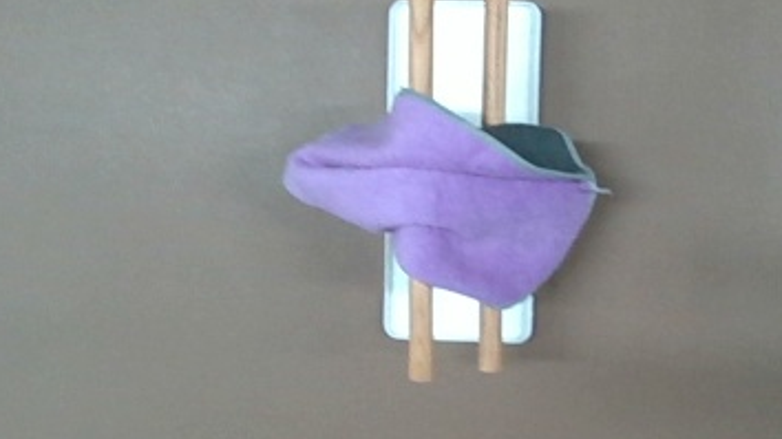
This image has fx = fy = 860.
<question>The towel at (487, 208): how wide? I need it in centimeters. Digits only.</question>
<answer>9.4</answer>
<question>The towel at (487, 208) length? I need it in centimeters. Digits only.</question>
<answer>17.3</answer>
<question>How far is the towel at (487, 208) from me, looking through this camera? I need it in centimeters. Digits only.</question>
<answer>49.4</answer>
